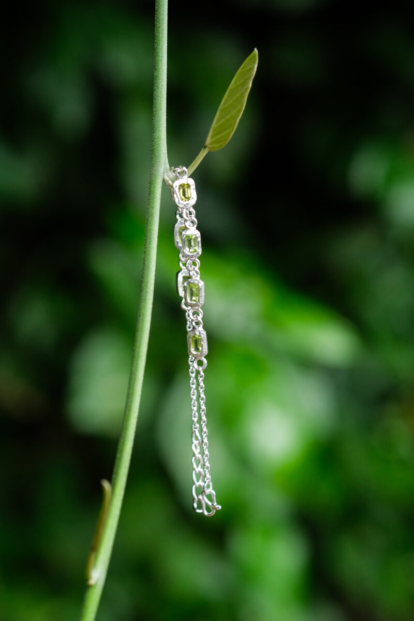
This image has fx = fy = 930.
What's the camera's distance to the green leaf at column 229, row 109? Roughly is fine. ~10 in
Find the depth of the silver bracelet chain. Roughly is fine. ~10 in
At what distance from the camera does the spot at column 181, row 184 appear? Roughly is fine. ~9 in
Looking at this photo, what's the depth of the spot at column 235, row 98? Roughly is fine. ~9 in
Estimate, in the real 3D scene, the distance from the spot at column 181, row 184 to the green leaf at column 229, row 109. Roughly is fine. ~1 in
